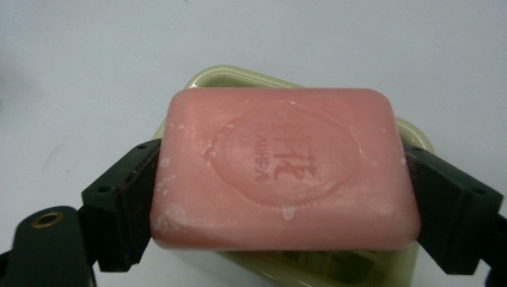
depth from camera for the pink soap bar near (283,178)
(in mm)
72 mm
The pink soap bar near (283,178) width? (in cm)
4.9 cm
